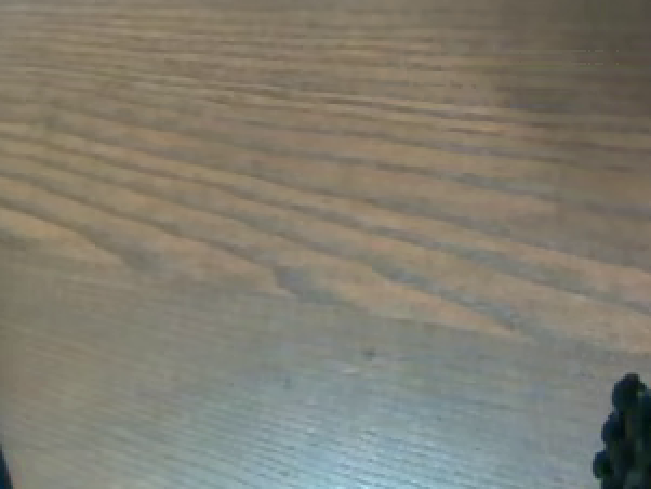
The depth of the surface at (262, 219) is 12.6 in.
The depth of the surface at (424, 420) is 11.3 in.
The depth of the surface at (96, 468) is 12.9 in.
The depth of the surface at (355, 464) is 11.5 in.
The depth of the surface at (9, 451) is 13.5 in.
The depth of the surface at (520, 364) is 11.0 in.
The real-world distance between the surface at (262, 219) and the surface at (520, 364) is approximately 4.8 in.
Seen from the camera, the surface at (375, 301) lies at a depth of 11.8 in.
